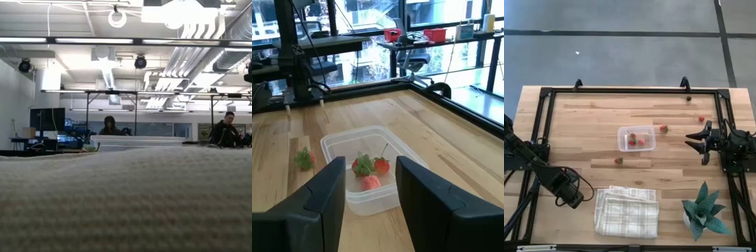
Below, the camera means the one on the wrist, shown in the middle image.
(1) Please compute the straight-line distance between the tupperware at (366, 183) and the surface at (324, 218).
Solution: 30.6 cm
(2) Please compute the straight-line distance between the surface at (478, 27) and the surface at (490, 166).
Solution: 283.1 cm
(3) Please compute the straight-line distance between the surface at (409, 195) and the surface at (384, 83).
Solution: 77.8 cm
(4) Please compute the straight-line distance between the surface at (255, 92) and the surface at (456, 211).
Solution: 52.4 cm
(5) Judge whether the tupperware at (366, 183) lies more than 20 cm away from the camera. Yes or no?
Solution: yes
(6) How far into the scene is the surface at (324, 218), counting from the camera?
Solution: 6.0 cm
(7) Range to the surface at (478, 27)?
Solution: 277.0 cm
(8) Estimate how far from the lens the surface at (456, 211) is.
Solution: 6.0 cm
